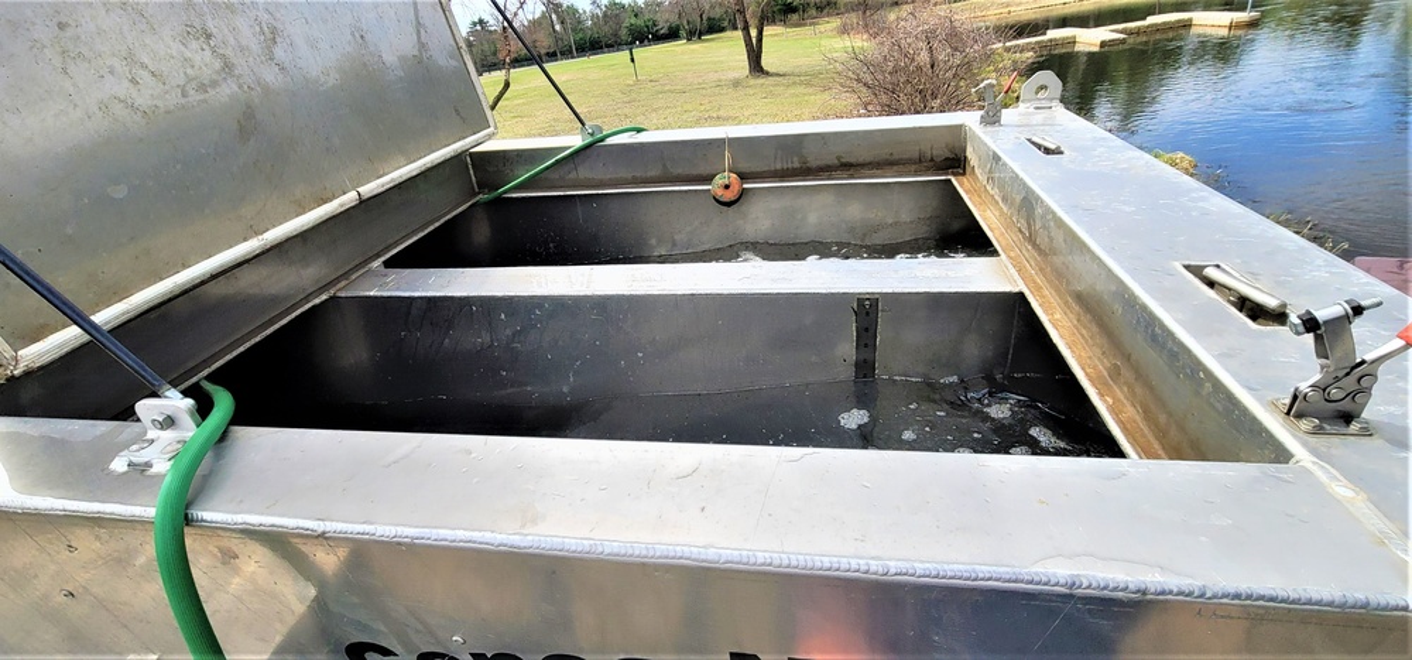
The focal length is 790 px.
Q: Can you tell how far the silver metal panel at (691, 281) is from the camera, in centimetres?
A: 103.0 centimetres.
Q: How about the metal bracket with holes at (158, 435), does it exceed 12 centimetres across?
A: No.
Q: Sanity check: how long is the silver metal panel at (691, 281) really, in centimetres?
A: 87.6 centimetres.
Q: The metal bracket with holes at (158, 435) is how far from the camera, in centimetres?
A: 65.1 centimetres.
